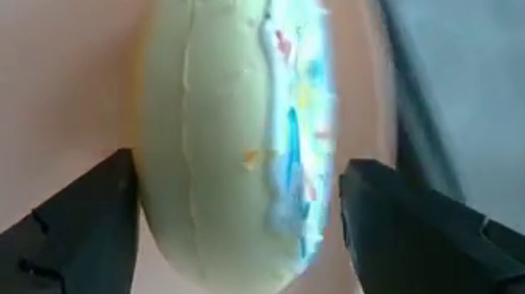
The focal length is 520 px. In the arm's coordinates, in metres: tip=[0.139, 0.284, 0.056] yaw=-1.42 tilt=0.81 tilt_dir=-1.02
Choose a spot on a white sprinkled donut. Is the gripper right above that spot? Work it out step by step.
White sprinkled donut: at (234, 126)
Where the gripper would land: (247, 174)
Gap right in the picture ≈ -0.016 m
Gap up in the picture ≈ 0.013 m
Picture right, in the arm's axes = (cos(yaw), sin(yaw)) = (cos(-1.42), sin(-1.42)) = (0.150, -0.989)
Picture up, in the arm's axes = (-sin(yaw), cos(yaw)) = (0.989, 0.150)
Move = gap right × picture right + gap up × picture up = -0.016 × (0.150, -0.989) + 0.013 × (0.989, 0.150) = (0.010, 0.018) m
Goal = tip + move = (0.139, 0.284) + (0.010, 0.018) = (0.149, 0.302) m
Length of the move = √(0.010² + 0.018²) = 0.021 m
Lined up (within 0.02 m)? 0.021 ≥ 0.02, so no
